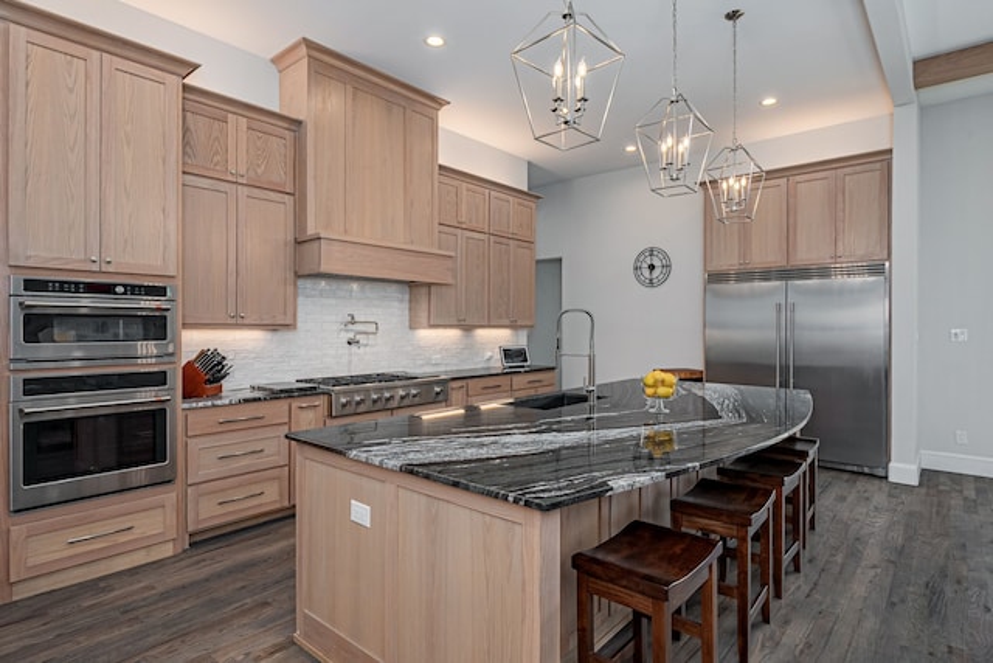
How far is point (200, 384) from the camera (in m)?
3.461
